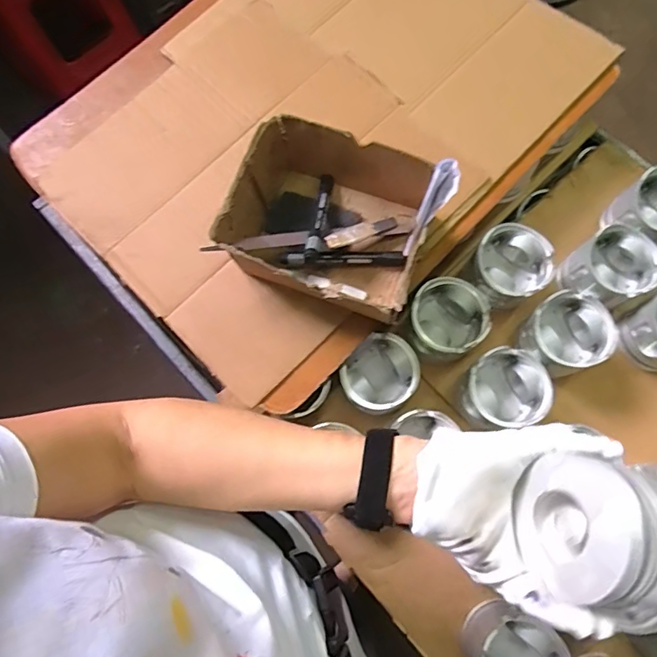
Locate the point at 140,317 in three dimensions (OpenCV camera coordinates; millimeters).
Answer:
(-277, -16, 728)

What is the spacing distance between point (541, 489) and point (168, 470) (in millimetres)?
259

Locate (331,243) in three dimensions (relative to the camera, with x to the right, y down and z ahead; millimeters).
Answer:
(4, -94, 544)

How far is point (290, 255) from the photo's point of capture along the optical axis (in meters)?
0.575

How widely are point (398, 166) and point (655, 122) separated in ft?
4.845

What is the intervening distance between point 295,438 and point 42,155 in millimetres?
567

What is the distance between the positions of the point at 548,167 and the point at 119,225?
1.975 ft

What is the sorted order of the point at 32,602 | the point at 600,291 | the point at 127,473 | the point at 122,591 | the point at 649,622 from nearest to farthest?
the point at 32,602 < the point at 122,591 < the point at 127,473 < the point at 649,622 < the point at 600,291

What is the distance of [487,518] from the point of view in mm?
339

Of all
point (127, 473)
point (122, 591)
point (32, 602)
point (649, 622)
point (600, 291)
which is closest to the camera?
point (32, 602)

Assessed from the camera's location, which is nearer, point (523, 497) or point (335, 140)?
point (523, 497)

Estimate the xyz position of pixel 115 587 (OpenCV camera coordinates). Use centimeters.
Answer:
(-9.6, 11.7, 22.4)

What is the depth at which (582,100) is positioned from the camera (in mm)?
642

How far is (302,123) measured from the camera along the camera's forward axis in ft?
1.799

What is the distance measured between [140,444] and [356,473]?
0.152 m

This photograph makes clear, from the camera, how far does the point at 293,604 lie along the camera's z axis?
369mm

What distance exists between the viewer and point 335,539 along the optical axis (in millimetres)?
618

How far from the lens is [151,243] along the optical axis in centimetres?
63.2

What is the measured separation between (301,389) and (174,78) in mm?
466

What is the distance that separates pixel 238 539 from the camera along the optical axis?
379 millimetres

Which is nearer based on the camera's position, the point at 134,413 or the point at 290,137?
the point at 134,413

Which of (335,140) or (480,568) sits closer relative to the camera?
(480,568)

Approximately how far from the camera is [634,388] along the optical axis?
0.655 metres
